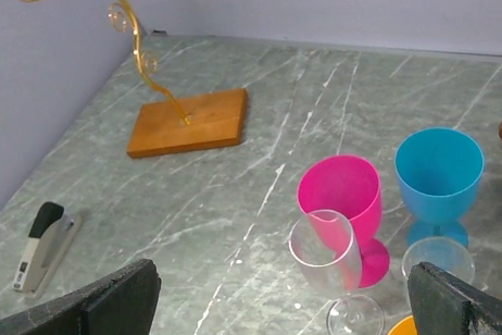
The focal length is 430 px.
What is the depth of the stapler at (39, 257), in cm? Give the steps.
Actual size: about 14.0 cm
Edge pixels: (23, 291), (64, 209)
Size in pixels = sqrt((64 - 23)^2 + (291 - 209)^2) = 92 px
Depth = focal length * actual size / size in pixels = 430 * 14.0 / 92 = 65.4 cm
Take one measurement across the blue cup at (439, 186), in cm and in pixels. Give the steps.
Actual size: about 7.0 cm
Edge pixels: (400, 186), (478, 187)
Size in pixels = sqrt((478 - 400)^2 + (187 - 186)^2) = 78 px
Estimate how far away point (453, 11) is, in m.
0.671
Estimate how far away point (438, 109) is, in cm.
66.0
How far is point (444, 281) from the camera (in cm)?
12.3
